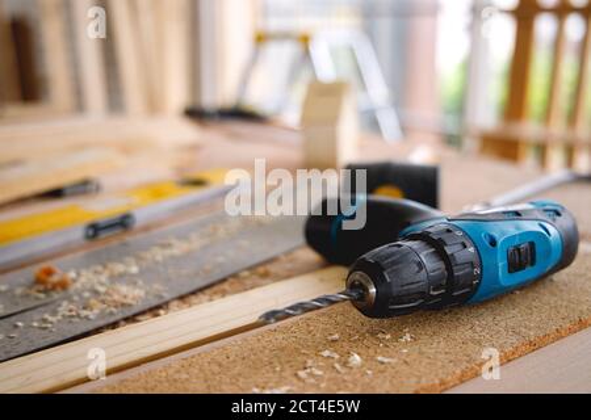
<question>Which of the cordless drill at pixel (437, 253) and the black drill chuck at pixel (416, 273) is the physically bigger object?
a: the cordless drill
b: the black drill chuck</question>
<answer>a</answer>
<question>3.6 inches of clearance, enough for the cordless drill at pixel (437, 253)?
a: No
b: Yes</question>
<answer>b</answer>
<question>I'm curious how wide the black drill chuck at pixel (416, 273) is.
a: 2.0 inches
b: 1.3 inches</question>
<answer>a</answer>
